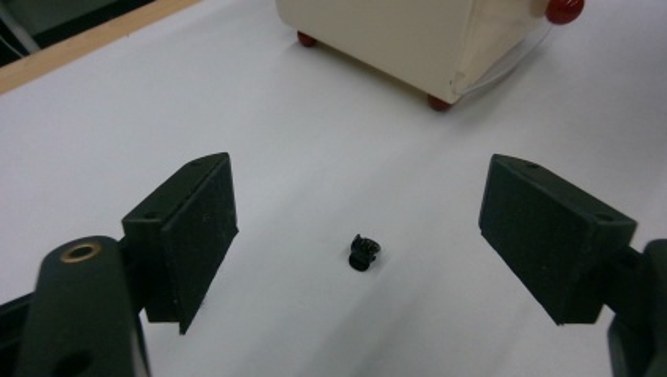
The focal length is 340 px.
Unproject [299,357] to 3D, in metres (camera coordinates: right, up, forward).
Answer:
(-0.014, -0.067, 0.136)

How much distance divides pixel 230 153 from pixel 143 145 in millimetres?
61

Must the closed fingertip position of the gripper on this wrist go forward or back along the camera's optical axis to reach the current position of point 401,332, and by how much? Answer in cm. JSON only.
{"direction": "forward", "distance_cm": 2.7}

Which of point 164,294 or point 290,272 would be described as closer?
point 164,294

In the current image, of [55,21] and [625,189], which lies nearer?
[625,189]

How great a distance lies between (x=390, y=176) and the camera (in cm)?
19.0

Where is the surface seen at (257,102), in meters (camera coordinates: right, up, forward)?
(-0.054, 0.061, 0.240)

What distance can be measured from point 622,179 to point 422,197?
103 mm

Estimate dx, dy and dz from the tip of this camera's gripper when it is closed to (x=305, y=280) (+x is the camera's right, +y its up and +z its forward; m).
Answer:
(-0.022, -0.040, 0.044)

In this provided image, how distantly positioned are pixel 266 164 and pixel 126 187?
0.275ft

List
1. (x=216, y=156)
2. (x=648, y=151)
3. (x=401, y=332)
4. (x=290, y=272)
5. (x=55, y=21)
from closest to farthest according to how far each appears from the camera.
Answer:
(x=216, y=156)
(x=401, y=332)
(x=290, y=272)
(x=648, y=151)
(x=55, y=21)

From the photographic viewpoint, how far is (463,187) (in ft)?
0.593

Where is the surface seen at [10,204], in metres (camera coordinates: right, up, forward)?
(-0.190, -0.009, 0.200)

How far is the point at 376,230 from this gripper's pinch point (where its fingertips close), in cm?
6.1

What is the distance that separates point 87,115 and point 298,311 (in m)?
0.220

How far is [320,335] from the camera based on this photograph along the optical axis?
0.141m

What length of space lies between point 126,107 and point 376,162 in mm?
189

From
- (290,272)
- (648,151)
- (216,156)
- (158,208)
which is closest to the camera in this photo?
(158,208)

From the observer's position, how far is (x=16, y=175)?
0.215 meters

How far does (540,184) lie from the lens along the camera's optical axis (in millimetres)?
84

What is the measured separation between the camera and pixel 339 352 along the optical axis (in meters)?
0.136

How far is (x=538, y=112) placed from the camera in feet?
0.694

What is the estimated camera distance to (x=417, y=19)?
6.98 inches

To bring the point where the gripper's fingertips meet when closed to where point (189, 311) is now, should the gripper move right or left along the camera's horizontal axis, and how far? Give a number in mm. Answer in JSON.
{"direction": "left", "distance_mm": 43}

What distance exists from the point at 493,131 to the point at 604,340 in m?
0.119

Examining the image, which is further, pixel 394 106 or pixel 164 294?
pixel 394 106

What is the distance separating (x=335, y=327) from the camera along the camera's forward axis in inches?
5.59
